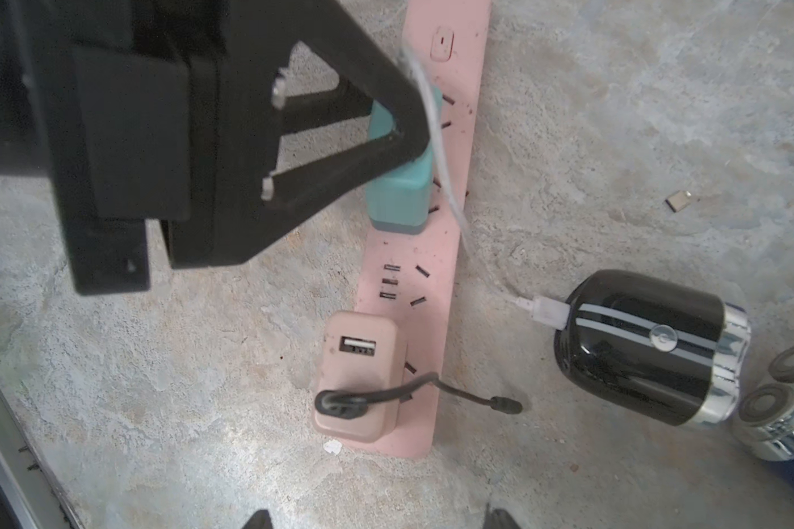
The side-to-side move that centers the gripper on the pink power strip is 13 millimetres to the right.
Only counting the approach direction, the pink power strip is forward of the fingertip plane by 109 millimetres.
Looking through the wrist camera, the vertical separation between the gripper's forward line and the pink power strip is 21 millimetres up.
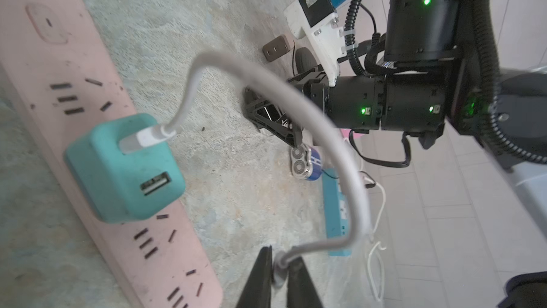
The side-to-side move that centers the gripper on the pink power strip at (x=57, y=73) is 126 millimetres to the left.
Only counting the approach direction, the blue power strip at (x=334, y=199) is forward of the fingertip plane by 240 millimetres.
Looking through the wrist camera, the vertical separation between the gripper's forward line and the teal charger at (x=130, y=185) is 31 millimetres up.
